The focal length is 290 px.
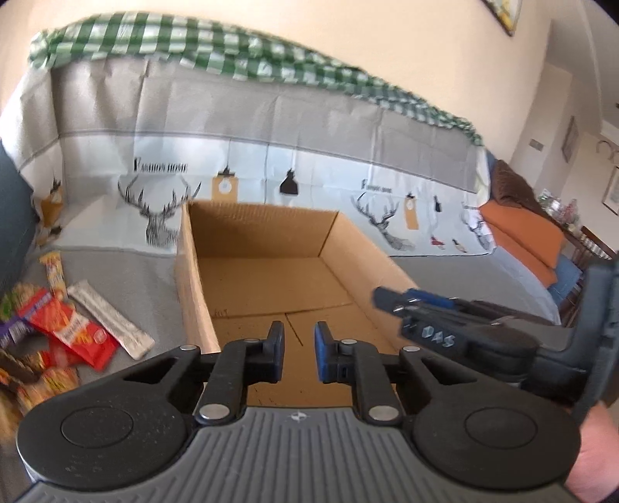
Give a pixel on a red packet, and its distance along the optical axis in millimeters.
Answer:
[73, 332], 267 millimeters

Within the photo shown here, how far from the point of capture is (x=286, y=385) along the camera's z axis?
1.075 feet

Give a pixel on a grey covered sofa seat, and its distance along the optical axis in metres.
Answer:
(115,279), 0.380 metres

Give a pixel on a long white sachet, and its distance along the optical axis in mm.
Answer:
(112, 319), 320 mm

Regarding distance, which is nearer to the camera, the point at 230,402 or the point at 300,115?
the point at 230,402

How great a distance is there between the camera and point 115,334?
305 mm

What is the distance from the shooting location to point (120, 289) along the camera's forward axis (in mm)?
369

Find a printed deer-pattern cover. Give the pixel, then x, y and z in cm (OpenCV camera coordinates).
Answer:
(309, 154), at (2.2, -27.6, 72.8)

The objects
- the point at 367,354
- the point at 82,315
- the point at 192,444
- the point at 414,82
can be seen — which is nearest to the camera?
the point at 192,444

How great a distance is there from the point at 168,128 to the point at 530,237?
1461mm

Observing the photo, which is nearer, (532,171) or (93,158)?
(93,158)

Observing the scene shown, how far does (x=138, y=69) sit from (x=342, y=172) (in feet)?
1.986

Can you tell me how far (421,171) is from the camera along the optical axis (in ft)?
3.122

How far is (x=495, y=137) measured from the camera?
1.305 m

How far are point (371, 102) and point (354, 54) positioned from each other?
7.75 inches

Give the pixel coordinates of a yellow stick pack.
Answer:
(53,271)

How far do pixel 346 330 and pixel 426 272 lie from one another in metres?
0.430

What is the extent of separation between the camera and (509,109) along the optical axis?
1285 mm

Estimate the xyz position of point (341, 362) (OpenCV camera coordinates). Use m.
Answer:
(0.015, 0.038, 0.100)

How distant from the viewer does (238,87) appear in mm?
568

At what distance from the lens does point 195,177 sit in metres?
0.608

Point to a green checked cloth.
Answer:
(193,46)

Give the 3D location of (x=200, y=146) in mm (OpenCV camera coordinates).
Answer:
(-226, -254, 586)
